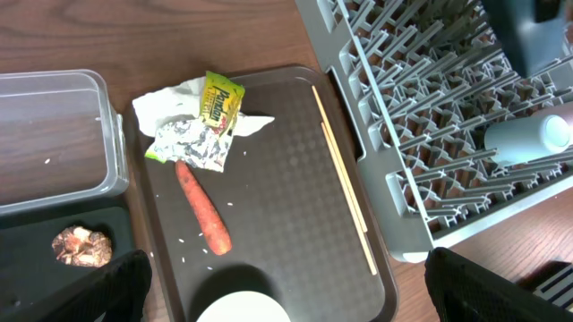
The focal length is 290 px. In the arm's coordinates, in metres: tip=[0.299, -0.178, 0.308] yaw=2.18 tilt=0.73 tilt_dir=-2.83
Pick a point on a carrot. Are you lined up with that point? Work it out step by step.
Carrot: at (213, 228)
Spot straight below the gripper: (227, 239)
Offset right in the picture ~ -0.017 m
Offset up in the picture ~ 0.013 m
Picture right, in the arm's axes = (cos(yaw), sin(yaw)) = (cos(2.18), sin(2.18)) = (-0.572, 0.820)
Picture up, in the arm's axes = (-sin(yaw), cos(yaw)) = (-0.820, -0.572)
Move = offset right * picture right + offset up * picture up = -0.017 * (-0.572, 0.820) + 0.013 * (-0.820, -0.572) = (-0.001, -0.021) m
New position = tip + move = (0.299, -0.178) + (-0.001, -0.021) = (0.298, -0.199) m
Length of the move = sqrt((-0.001)**2 + (-0.021)**2) = 0.021 m
Lined up (within 0.02 m)? 0.021 >= 0.02, so no
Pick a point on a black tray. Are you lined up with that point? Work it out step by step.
Black tray: at (295, 259)
Spot straight below the gripper: (227, 239)
Offset right in the picture ~ 0.097 m
Offset up in the picture ~ -0.027 m
Picture right, in the arm's axes = (cos(yaw), sin(yaw)) = (cos(2.18), sin(2.18)) = (-0.572, 0.820)
Picture up, in the arm's axes = (-sin(yaw), cos(yaw)) = (-0.820, -0.572)
Move = offset right * picture right + offset up * picture up = 0.097 * (-0.572, 0.820) + (-0.027) * (-0.820, -0.572) = (-0.033, 0.095) m
New position = tip + move = (0.299, -0.178) + (-0.033, 0.095) = (0.266, -0.083) m
Length of the move = sqrt((-0.033)**2 + 0.095**2) = 0.101 m
Lined up (within 0.02 m)? 0.101 >= 0.02, so no
